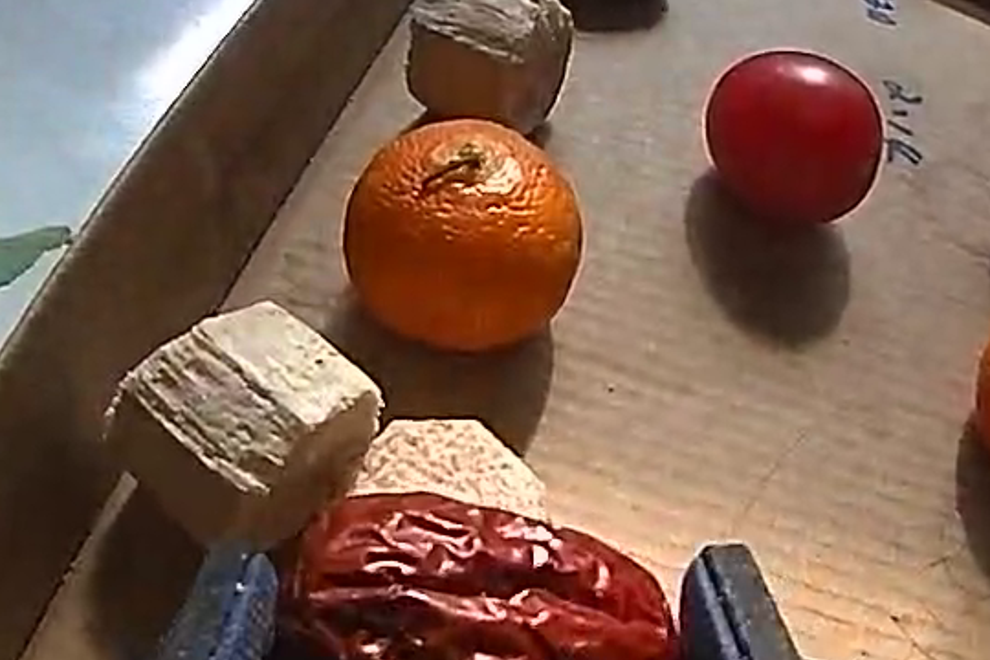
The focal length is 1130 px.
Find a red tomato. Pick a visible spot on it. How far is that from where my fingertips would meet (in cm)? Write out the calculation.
Where the fingertips would meet: at (478, 571), depth ~ 13.1 cm
Red tomato: at (796, 131), depth ~ 18.4 cm
Forward = object depth - fingertip depth = 18.4 - 13.1 = 5.3 cm
Right of the fingertips ~ 5.3 cm
Down from the fingertips ~ -6.0 cm
Distance = sqrt(forward**2 + right**2 + down**2) = sqrt(5.3**2 + 5.3**2 + (-6.0)**2) = 9.6 cm
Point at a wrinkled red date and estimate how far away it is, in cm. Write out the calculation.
Pixel: (429, 618)
Edge pixels: (279, 619), (671, 619)
Size in the image = 671 - 279 = 392 px
Physical size ~ 4.0 cm
Depth = focal length * physical size / size in the image = 1130 * 4.0 / 392 = 11.5 cm
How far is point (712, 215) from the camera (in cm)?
20.0
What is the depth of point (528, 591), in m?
0.111
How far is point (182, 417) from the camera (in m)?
0.130
